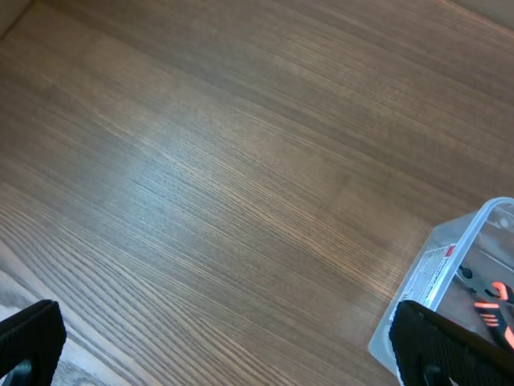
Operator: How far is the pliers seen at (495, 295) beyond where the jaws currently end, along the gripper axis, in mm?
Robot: Looks like 209mm.
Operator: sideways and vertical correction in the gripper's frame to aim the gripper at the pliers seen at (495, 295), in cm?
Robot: The gripper should go 28cm to the right and 18cm down.
